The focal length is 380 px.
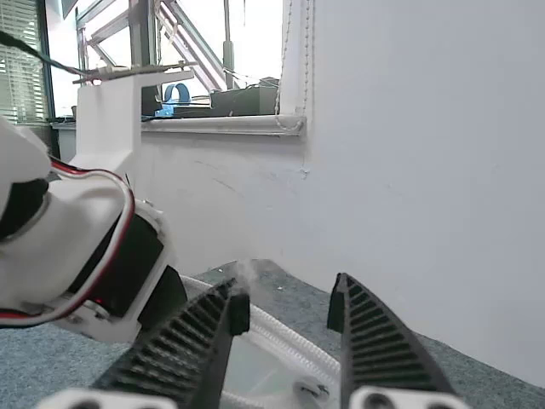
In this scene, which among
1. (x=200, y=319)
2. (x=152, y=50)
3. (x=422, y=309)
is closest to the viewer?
(x=200, y=319)

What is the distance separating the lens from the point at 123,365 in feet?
0.270

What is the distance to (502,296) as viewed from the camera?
391mm

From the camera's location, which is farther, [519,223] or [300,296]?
[300,296]

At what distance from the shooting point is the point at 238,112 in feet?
2.222

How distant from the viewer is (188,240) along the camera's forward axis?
84.8 cm

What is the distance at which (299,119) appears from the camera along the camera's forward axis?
548 millimetres

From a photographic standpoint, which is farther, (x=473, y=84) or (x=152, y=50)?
(x=152, y=50)

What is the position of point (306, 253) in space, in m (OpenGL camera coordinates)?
(0.041, -0.075, -0.588)

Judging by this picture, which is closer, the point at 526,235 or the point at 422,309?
the point at 526,235

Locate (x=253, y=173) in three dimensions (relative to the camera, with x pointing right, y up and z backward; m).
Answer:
(-0.047, 0.054, -0.658)

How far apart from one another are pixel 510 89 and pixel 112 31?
157.7cm

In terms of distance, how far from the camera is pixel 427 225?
1.449 ft

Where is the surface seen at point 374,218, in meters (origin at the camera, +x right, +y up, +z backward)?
(0.120, -0.017, -0.492)

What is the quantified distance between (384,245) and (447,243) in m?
0.080

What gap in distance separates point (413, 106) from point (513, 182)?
5.22 inches

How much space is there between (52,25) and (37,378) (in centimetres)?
209.7

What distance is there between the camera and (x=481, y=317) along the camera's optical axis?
409mm

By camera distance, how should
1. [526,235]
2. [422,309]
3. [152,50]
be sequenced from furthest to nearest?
[152,50]
[422,309]
[526,235]

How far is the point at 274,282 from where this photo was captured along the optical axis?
0.597 m

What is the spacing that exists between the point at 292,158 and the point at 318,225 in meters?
0.110

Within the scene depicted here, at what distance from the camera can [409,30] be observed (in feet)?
1.408

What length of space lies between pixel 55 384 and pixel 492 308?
0.441 metres
